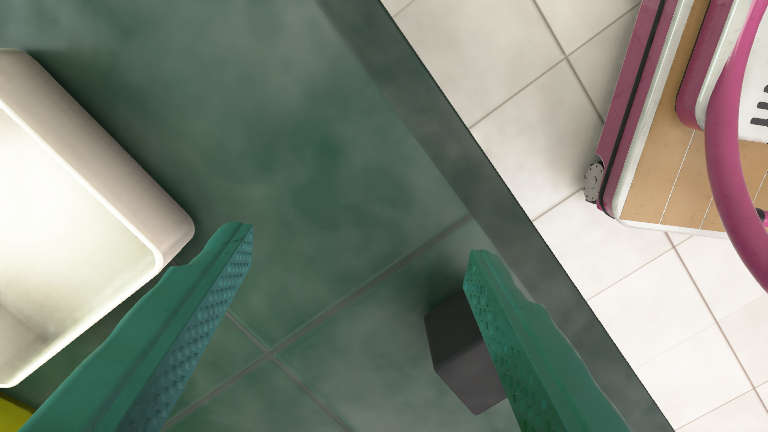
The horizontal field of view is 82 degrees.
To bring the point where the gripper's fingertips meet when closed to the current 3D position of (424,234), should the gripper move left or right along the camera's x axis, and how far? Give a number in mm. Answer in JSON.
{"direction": "right", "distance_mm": 31}

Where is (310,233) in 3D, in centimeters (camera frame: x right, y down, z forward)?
(-4.1, 1.0, 24.6)

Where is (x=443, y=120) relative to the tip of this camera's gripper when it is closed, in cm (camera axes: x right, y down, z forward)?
(3.9, -6.5, 6.0)

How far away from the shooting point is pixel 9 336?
239mm

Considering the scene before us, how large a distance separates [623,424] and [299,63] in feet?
0.64

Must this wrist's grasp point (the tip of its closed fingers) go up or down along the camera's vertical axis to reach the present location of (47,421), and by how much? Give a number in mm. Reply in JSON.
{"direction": "down", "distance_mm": 18}

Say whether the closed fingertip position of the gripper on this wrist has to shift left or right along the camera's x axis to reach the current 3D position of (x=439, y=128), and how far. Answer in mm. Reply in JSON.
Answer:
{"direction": "right", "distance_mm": 37}

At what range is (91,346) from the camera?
0.875ft

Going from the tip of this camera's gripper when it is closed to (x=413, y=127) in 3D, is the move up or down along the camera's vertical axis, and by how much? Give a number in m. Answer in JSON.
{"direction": "up", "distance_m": 0.061}

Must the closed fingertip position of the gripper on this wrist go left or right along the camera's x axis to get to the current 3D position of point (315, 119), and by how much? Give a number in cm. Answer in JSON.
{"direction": "left", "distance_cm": 2.6}

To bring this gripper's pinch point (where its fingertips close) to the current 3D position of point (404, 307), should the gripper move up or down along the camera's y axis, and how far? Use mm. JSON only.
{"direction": "down", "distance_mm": 40}

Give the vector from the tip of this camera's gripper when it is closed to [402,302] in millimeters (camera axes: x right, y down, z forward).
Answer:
(20, 36, 96)

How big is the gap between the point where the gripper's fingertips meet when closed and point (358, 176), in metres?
0.08

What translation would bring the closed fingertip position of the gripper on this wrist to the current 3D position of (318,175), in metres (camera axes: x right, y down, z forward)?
(-0.026, -0.037, 0.068)

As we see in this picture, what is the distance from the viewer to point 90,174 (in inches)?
7.52

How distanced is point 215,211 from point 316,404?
0.467 ft

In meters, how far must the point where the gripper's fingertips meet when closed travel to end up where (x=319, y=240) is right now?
0.09

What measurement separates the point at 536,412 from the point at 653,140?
948 millimetres

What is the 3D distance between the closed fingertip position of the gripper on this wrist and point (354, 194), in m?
0.08

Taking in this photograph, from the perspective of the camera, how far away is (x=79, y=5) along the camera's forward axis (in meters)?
0.20
